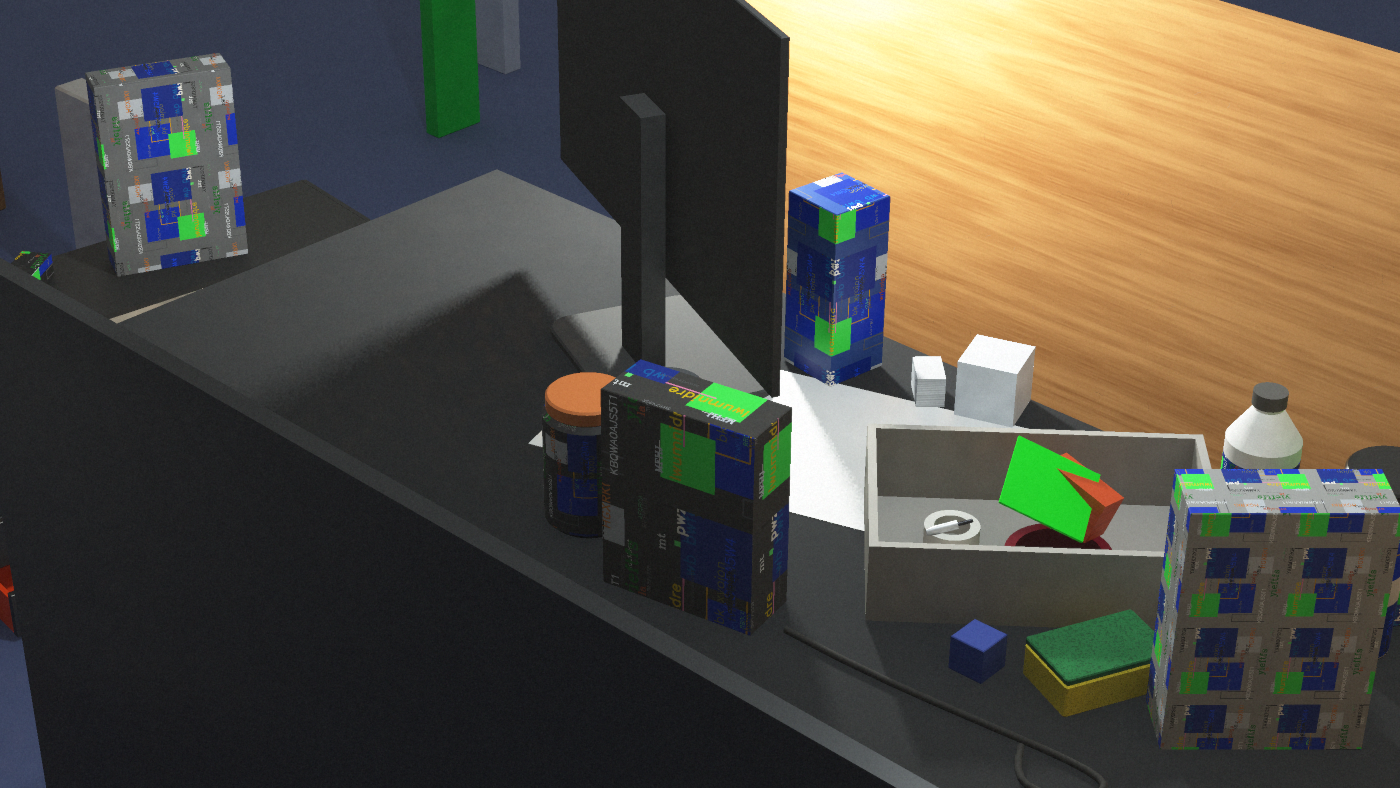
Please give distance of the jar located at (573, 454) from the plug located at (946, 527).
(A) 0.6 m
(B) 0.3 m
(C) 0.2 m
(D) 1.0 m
(B)
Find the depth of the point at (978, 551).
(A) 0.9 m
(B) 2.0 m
(B)
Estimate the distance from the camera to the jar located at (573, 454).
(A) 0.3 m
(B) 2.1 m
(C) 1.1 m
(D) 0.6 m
(B)
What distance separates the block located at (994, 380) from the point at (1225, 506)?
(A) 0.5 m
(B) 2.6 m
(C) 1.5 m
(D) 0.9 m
(A)
